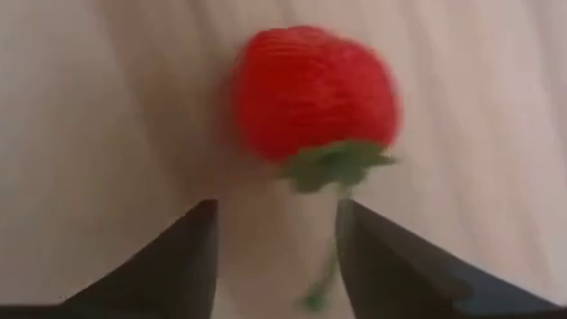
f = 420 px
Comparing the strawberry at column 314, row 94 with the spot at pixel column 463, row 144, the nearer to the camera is the strawberry at column 314, row 94.
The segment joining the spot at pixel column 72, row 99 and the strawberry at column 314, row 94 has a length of 6.1 cm.
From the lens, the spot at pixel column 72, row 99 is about 10.1 cm away.
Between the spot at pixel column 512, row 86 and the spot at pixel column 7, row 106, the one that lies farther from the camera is the spot at pixel column 512, row 86.
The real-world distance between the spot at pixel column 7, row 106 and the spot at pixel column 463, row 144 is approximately 14.7 cm.
